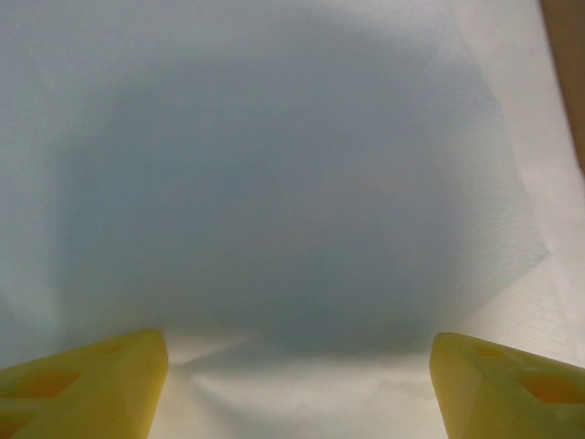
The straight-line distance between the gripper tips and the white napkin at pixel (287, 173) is 4.6 cm.
